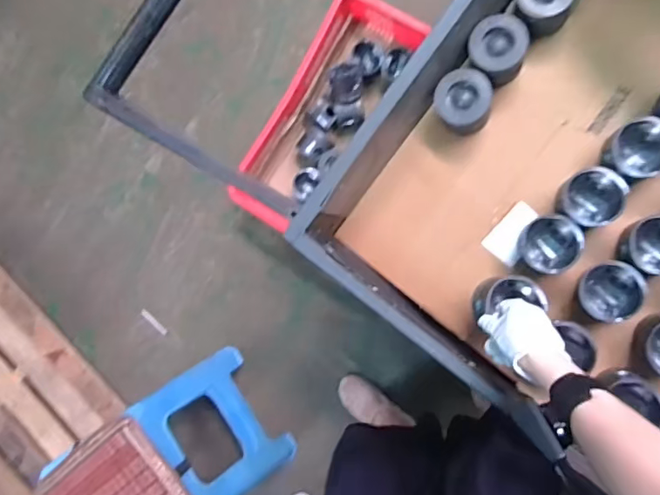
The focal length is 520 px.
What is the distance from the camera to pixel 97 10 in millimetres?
1575

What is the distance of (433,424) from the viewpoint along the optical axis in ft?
3.777

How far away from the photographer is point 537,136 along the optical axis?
0.803 meters

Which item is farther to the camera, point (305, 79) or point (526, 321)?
point (305, 79)

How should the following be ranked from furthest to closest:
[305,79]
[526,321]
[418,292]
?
1. [305,79]
2. [418,292]
3. [526,321]

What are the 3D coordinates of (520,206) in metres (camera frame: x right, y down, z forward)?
(0.306, -0.065, 0.798)

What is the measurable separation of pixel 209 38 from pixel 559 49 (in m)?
1.061

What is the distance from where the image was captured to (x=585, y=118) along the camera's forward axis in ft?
2.536

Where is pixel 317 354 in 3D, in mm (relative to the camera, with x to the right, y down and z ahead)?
(-28, 294, 1438)

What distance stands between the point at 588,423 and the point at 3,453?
159.1 centimetres

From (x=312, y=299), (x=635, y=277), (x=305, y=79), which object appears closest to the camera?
(x=635, y=277)

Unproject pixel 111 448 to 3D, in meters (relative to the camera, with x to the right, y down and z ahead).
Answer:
(-0.425, 0.394, 1.057)

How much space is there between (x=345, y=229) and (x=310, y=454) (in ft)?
2.441

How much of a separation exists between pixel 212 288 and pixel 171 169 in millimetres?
379

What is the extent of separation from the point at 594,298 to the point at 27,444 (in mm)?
1485

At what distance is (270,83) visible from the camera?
4.824ft

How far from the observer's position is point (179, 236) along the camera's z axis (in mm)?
1542

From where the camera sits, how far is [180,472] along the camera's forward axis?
1053mm

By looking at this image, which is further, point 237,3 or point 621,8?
point 237,3

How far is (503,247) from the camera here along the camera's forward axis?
0.807 m

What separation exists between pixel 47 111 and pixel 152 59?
375 mm

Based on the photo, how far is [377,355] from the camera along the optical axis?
1362 mm

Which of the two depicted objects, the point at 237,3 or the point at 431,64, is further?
the point at 237,3
